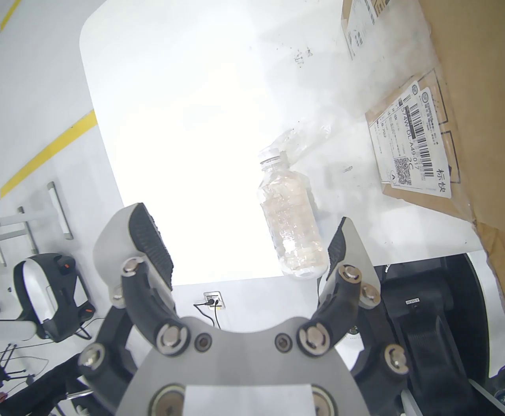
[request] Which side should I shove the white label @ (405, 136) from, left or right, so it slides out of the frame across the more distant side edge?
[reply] Right
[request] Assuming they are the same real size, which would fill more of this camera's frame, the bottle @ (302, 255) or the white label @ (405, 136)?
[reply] The white label
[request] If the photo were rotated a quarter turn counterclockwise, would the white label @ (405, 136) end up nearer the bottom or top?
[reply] Top
